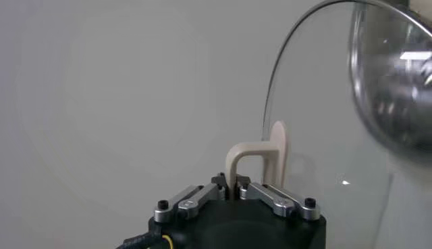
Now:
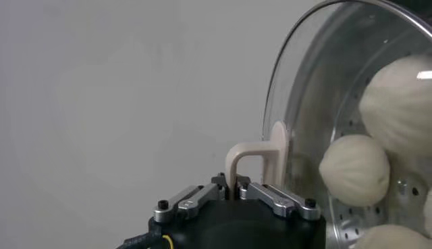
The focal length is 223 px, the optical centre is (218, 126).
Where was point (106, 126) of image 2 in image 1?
[162, 33]
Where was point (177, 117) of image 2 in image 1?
[231, 16]
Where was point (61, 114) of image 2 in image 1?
[120, 24]
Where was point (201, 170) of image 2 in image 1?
[256, 73]
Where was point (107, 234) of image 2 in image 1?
[167, 139]
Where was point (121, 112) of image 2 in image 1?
[176, 16]
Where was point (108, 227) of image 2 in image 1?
[168, 132]
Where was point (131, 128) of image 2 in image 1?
[187, 31]
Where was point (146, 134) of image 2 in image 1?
[201, 37]
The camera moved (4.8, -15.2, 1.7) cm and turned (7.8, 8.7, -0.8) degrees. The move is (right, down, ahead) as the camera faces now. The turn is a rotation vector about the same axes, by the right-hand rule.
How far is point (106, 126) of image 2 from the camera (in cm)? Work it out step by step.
In image 1: (162, 33)
Lens distortion: small
With the camera's turn undone = (162, 33) rotated by (-7.8, -8.7, 0.8) degrees = (129, 62)
Disparity in y = 62 - 126 = -64 px
Pixels from centre = 62 - 126 = -64 px
Depth = (focal length * move down - pixels from centre * move ahead) / disparity = (223 * (-15.2) - (-64) * 1.7) / (-64) = (-3389.6 - (-108.8)) / (-64) = -3280.8 / (-64) = 51.3 cm
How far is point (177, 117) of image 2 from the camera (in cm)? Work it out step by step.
In image 1: (231, 16)
Lens distortion: small
With the camera's turn undone = (231, 16) rotated by (-7.8, -8.7, 0.8) degrees = (198, 51)
Disparity in y = 51 - 117 = -66 px
Pixels from centre = 51 - 126 = -75 px
Depth = (focal length * move down - pixels from centre * move ahead) / disparity = (223 * (-15.2) - (-75) * 1.7) / (-66) = (-3389.6 - (-127.5)) / (-66) = -3262.1 / (-66) = 49.4 cm
